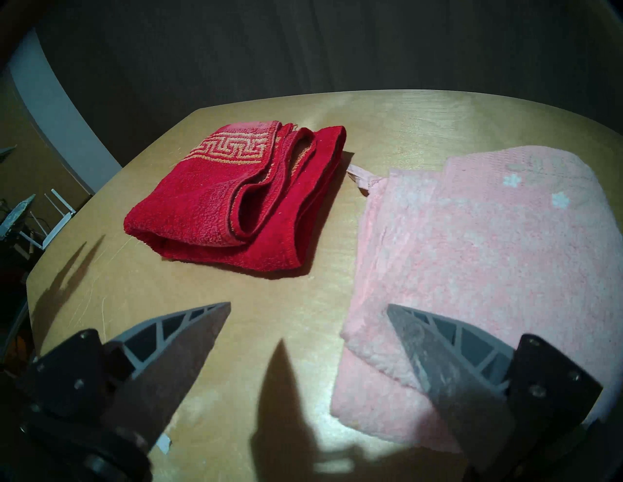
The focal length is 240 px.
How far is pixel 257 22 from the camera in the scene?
835 mm

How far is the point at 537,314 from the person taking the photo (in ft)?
0.368

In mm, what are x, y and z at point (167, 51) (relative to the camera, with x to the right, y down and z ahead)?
(-805, -1076, 1134)

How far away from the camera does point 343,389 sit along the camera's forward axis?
126 mm

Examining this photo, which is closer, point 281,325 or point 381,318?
point 381,318

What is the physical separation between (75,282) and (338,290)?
0.362 m

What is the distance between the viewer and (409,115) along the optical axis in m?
0.284

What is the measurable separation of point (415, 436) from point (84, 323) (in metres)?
0.326

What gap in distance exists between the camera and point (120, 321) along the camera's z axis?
20.6 centimetres

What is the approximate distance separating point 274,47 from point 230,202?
3.509ft

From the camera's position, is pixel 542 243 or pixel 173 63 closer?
pixel 542 243

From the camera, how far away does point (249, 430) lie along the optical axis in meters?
0.126

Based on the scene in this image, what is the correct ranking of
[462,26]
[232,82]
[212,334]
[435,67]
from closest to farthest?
[212,334] → [462,26] → [435,67] → [232,82]

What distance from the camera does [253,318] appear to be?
0.172m

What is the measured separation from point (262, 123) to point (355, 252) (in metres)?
0.185

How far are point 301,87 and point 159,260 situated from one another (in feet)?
3.398

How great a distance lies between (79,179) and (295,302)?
153.2 cm

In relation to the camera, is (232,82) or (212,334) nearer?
(212,334)

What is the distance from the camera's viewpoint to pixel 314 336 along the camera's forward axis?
0.152m

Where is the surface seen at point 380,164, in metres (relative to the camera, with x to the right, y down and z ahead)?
(0.074, -0.077, 0.239)

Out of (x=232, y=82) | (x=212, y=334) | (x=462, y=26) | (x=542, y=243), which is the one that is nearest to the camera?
(x=212, y=334)

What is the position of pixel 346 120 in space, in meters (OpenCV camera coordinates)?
(0.053, -0.164, 0.318)

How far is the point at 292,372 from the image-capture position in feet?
0.463
